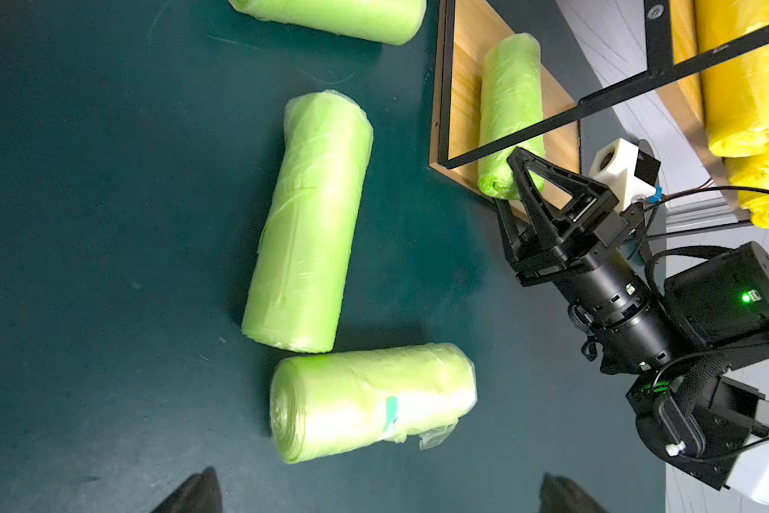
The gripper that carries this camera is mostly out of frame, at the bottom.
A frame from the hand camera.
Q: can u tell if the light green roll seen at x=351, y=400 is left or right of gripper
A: left
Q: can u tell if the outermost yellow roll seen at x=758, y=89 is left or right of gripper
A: right
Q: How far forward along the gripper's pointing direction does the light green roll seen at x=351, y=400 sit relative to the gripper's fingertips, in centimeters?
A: ~9.5 cm
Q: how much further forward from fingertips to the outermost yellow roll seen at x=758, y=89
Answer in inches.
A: ~6.4 in
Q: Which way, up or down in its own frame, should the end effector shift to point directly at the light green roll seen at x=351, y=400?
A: down
